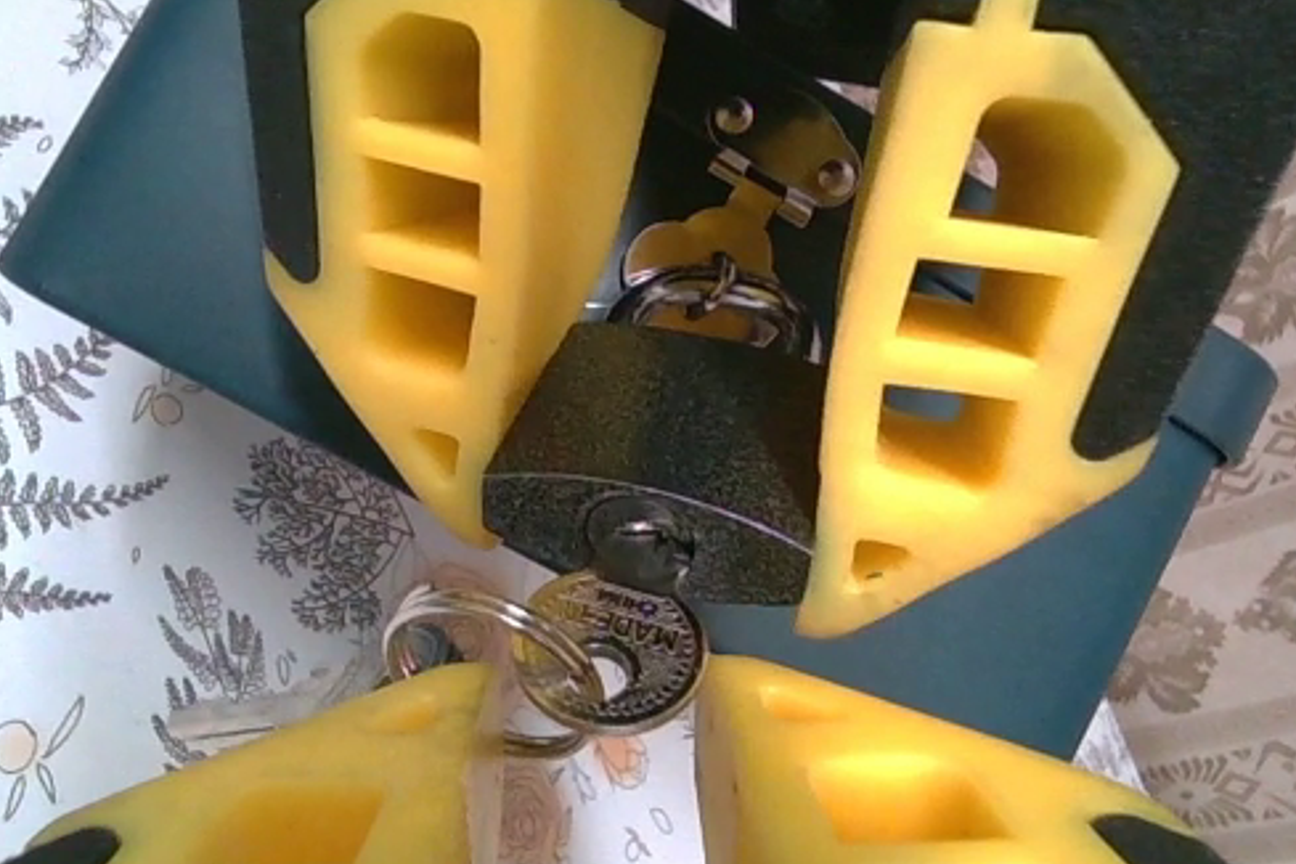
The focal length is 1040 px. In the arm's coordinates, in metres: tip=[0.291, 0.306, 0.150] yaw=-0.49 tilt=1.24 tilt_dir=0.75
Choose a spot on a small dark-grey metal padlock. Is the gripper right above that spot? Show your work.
Small dark-grey metal padlock: at (661, 451)
Where the gripper would land: (527, 733)
Gap right in the picture ≈ -0.004 m
Gap up in the picture ≈ 0.020 m
Picture right, in the arm's axes = (cos(yaw), sin(yaw)) = (cos(-0.49), sin(-0.49)) = (0.882, -0.471)
Picture up, in the arm's axes = (-sin(yaw), cos(yaw)) = (0.471, 0.882)
Move = gap right × picture right + gap up × picture up = -0.004 × (0.882, -0.471) + 0.020 × (0.471, 0.882) = (0.006, 0.020) m
Target = tip + move = (0.291, 0.306) + (0.006, 0.020) = (0.297, 0.326) m
Distance to move = √(0.006² + 0.020²) = 0.021 m
Lined up (within 0.02 m)? 0.021 ≥ 0.02, so no
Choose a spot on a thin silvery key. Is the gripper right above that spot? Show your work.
Thin silvery key: at (626, 655)
Where the gripper would land: (527, 733)
Gap right in the picture ≈ 0.006 m
Gap up in the picture ≈ 0.006 m
Picture right, in the arm's axes = (cos(yaw), sin(yaw)) = (cos(-0.49), sin(-0.49)) = (0.882, -0.471)
Picture up, in the arm's axes = (-sin(yaw), cos(yaw)) = (0.471, 0.882)
Move = gap right × picture right + gap up × picture up = 0.006 × (0.882, -0.471) + 0.006 × (0.471, 0.882) = (0.008, 0.002) m
Target = tip + move = (0.291, 0.306) + (0.008, 0.002) = (0.299, 0.308) m
Distance to move = √(0.008² + 0.002²) = 0.008 m
Lined up (within 0.02 m)? 0.008 < 0.02, so yes
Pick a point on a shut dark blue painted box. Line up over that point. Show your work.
Shut dark blue painted box: at (155, 197)
Where the gripper would land: (527, 733)
Gap right in the picture ≈ -0.041 m
Gap up in the picture ≈ 0.061 m
Picture right, in the arm's axes = (cos(yaw), sin(yaw)) = (cos(-0.49), sin(-0.49)) = (0.882, -0.471)
Picture up, in the arm's axes = (-sin(yaw), cos(yaw)) = (0.471, 0.882)
Move = gap right × picture right + gap up × picture up = -0.041 × (0.882, -0.471) + 0.061 × (0.471, 0.882) = (-0.007, 0.073) m
Target = tip + move = (0.291, 0.306) + (-0.007, 0.073) = (0.284, 0.379) m
Distance to move = √((-0.007)² + 0.073²) = 0.073 m
Lined up already (within 0.02 m)? 0.073 ≥ 0.02, so no
